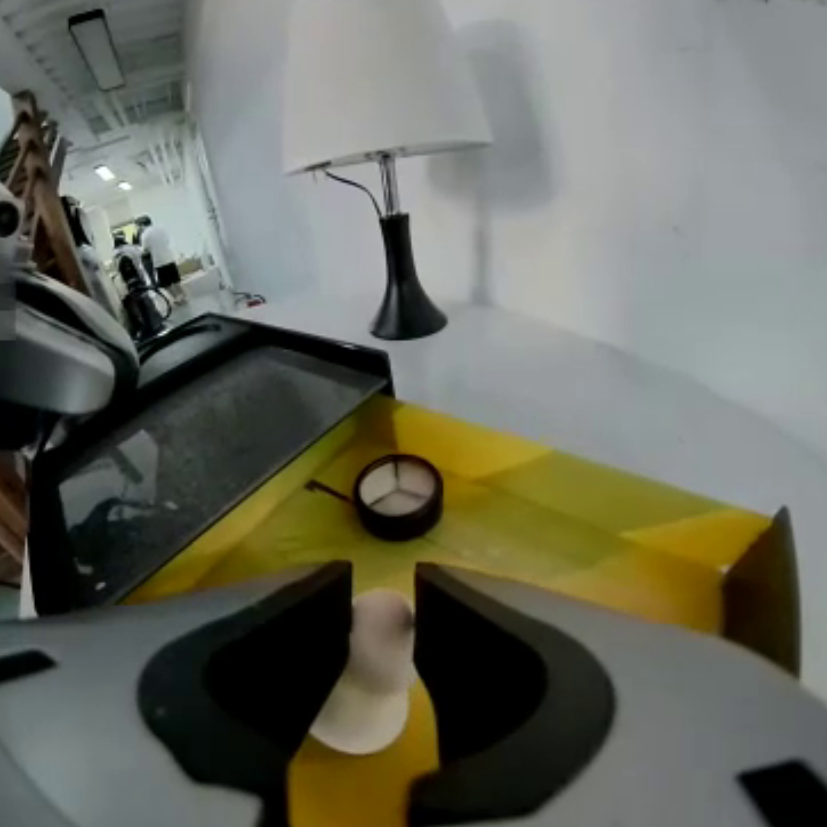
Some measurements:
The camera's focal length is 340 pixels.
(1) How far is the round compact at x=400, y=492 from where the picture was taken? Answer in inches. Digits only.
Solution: 7.2
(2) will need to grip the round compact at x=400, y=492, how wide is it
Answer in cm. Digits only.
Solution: 4.7
